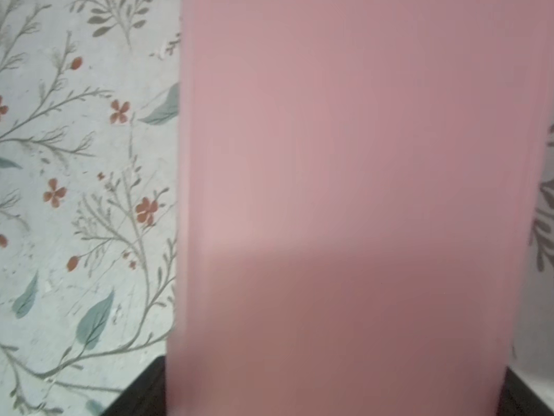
Can you tell me whether the spot at (160, 321) or the spot at (26, 228) is closer to the camera? Reply in plain English. Answer: When the spot at (160, 321) and the spot at (26, 228) are compared by distance to the camera, the closer is the spot at (160, 321).
For this photo, is the spot at (125, 65) or the spot at (187, 399) closer to the camera? Reply in plain English. Answer: The nearer to the camera, of the spot at (125, 65) and the spot at (187, 399), is the spot at (187, 399).
Find out if the spot at (131, 232) is farther than 28 centimetres from the camera Answer: No
The spot at (8, 280) is how far from the camera? Reply in plain English. Answer: The estimated depth of the spot at (8, 280) from the camera is 21.4 centimetres.
How far apart are the spot at (8, 280) and the spot at (26, 228) in real space, point to point? Reply in plain English. Answer: The Euclidean distance from the spot at (8, 280) to the spot at (26, 228) measures 2.8 centimetres.
For this image, determine the depth of the spot at (117, 141). Reply in plain English. Answer: Looking through the camera, the spot at (117, 141) is about 18.8 centimetres away.
what is distance between the spot at (187, 399) and the spot at (125, 65)
Reply in plain English. Answer: A straight line from the spot at (187, 399) to the spot at (125, 65) would be 15.8 centimetres long.
